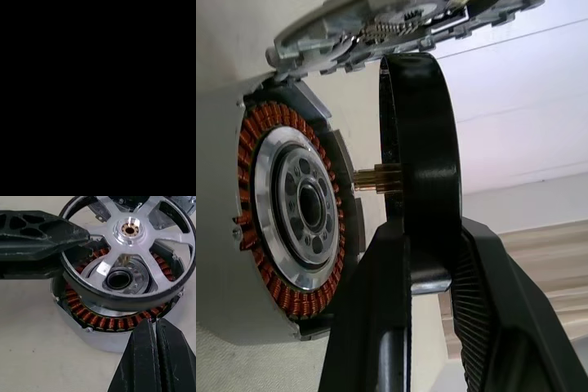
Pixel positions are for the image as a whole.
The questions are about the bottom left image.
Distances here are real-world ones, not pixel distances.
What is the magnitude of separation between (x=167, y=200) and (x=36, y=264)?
3.30 inches

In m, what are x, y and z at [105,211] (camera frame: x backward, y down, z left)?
(-0.162, -0.050, -0.005)

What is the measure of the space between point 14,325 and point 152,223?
0.11 meters

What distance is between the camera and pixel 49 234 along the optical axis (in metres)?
0.14

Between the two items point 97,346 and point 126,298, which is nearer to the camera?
point 126,298

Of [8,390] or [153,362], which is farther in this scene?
[8,390]

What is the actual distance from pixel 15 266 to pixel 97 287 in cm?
5.3

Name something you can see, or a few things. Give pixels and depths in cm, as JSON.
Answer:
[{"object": "spoked rotor", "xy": [129, 255], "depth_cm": 14.5}]

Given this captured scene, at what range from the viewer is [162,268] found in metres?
0.16

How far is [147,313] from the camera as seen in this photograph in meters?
0.15

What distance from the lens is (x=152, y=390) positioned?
0.06 meters

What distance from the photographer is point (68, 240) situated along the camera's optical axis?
0.14 meters

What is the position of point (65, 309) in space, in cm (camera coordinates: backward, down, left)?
(-15.6, 0.9, 1.8)

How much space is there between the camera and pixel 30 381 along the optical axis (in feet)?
0.55

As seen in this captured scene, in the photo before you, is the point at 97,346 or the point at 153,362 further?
the point at 97,346

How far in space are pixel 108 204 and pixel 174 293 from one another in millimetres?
65

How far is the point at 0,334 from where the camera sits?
0.19m

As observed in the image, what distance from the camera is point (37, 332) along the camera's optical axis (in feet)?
0.60
